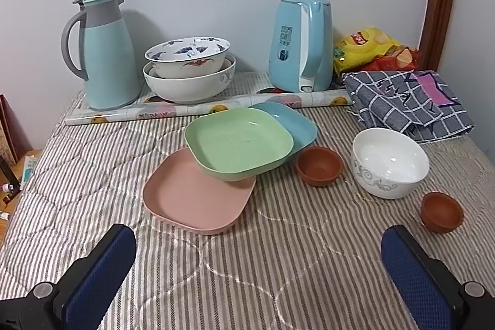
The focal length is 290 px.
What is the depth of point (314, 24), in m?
0.49
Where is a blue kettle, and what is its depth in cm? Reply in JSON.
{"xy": [302, 40], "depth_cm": 55.0}
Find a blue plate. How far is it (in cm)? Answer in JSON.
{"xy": [302, 128], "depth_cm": 50.5}
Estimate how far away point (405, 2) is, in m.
0.68
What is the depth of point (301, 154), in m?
0.43
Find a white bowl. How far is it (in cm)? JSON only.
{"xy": [390, 163], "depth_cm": 43.3}
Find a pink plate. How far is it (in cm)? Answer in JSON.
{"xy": [180, 193], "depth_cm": 40.0}
